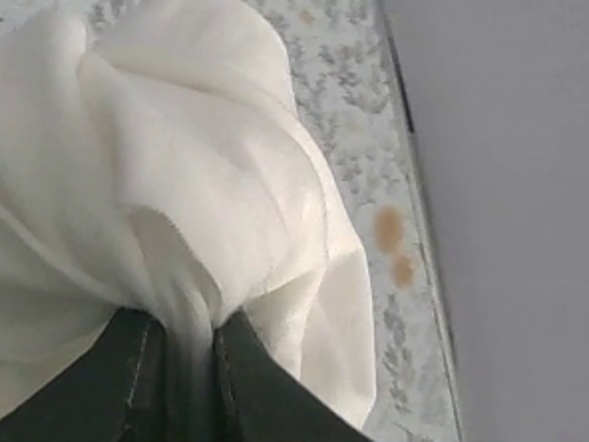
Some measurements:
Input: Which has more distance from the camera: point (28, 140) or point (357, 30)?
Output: point (357, 30)
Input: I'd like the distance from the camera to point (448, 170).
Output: about 0.709 metres
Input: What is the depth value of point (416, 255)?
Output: about 0.707 metres
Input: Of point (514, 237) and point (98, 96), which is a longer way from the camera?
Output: point (514, 237)
